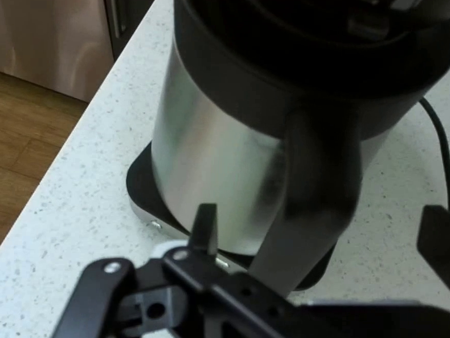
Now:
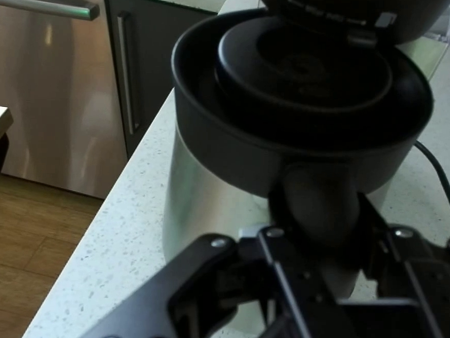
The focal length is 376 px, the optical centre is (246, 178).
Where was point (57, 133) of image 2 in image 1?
[37, 27]
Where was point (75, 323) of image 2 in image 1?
[25, 284]
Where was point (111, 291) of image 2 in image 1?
[66, 251]
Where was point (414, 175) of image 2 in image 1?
[414, 136]
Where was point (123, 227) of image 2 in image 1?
[83, 178]
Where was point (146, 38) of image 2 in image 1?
out of view
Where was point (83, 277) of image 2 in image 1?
[36, 233]
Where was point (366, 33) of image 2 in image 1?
[374, 19]
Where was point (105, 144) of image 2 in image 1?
[90, 45]
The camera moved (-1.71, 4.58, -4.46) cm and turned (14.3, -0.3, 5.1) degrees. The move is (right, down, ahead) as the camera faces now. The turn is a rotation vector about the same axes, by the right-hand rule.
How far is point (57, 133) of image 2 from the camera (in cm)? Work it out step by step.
In image 1: (37, 27)
Lens distortion: small
Without the rotation = (37, 27) rotated by (-14.3, 0.3, -5.1) degrees = (44, 146)
Disparity in x = 44 - 57 = -13 px
Pixels from centre = 44 - 246 = -202 px
Depth = (focal length * move right - pixels from centre * move ahead) / disparity = (376 * (-1.71) - (-202) * (-4.46)) / (-13) = (-642.96 - 900.92) / (-13) = -1543.88 / (-13) = 118.8 cm
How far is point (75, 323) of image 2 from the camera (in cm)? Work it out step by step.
In image 1: (25, 284)
Lens distortion: small
Without the rotation = (25, 284) rotated by (-14.3, 0.3, -5.1) degrees = (17, 417)
Disparity in y = 417 - 323 = 94 px
Pixels from centre = 417 - 178 = 239 px
Depth = (focal length * move down - pixels from centre * move ahead) / disparity = (376 * 4.58 - 239 * (-4.46)) / 94 = (1722.08 - (-1065.94)) / 94 = 2788.02 / 94 = 29.7 cm
